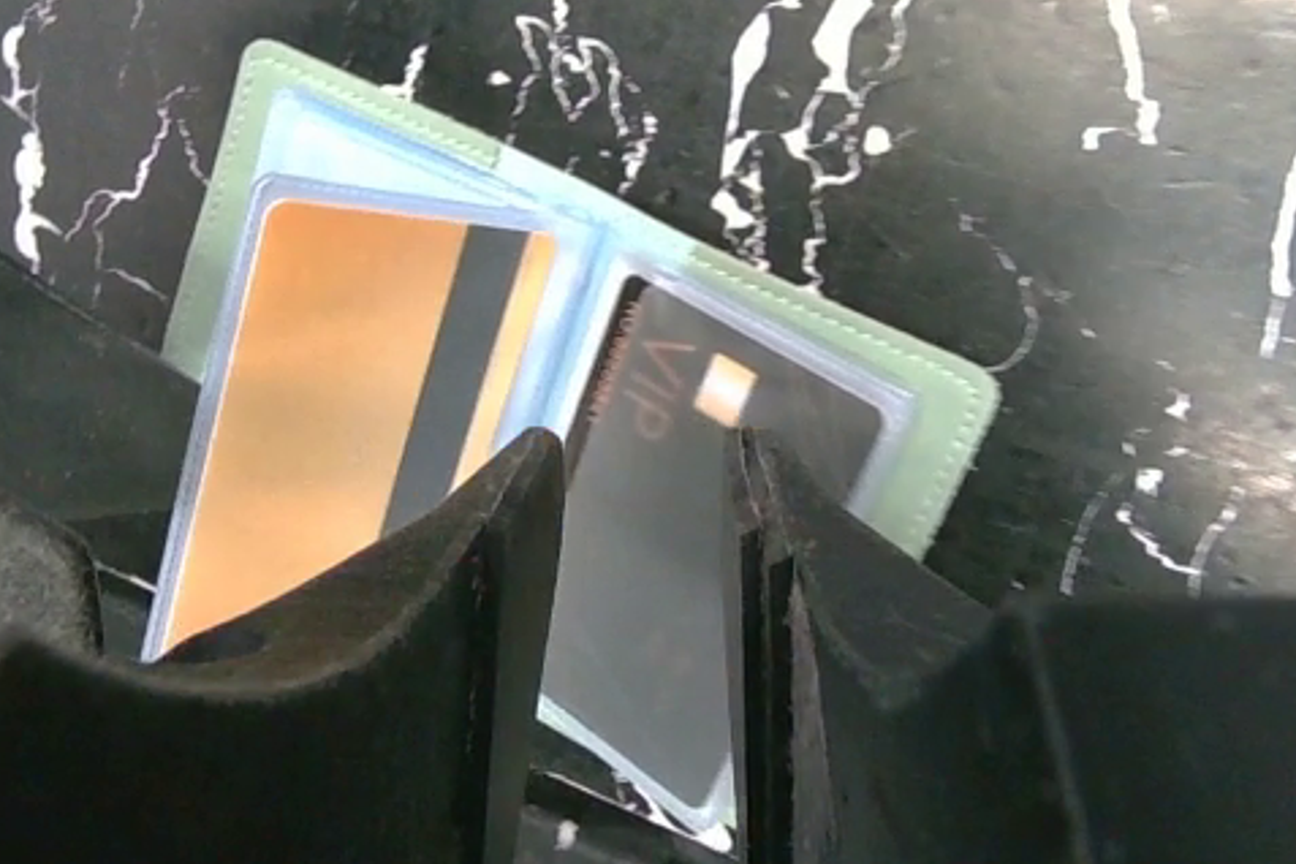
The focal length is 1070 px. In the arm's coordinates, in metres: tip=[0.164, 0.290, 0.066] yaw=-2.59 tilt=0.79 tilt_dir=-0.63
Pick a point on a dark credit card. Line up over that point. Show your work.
Dark credit card: at (637, 628)
Spot straight below the gripper: (736, 382)
Gap right in the picture ~ -0.020 m
Gap up in the picture ~ -0.051 m
Picture right, in the arm's axes = (cos(yaw), sin(yaw)) = (cos(-2.59), sin(-2.59)) = (-0.852, -0.524)
Picture up, in the arm's axes = (-sin(yaw), cos(yaw)) = (0.524, -0.852)
Move = gap right * picture right + gap up * picture up = -0.020 * (-0.852, -0.524) + (-0.051) * (0.524, -0.852) = (-0.010, 0.054) m
New position = tip + move = (0.164, 0.290) + (-0.010, 0.054) = (0.154, 0.344) m
Length of the move = sqrt((-0.010)**2 + 0.054**2) = 0.055 m
Lined up before the move (within 0.02 m)? 0.055 >= 0.02, so no
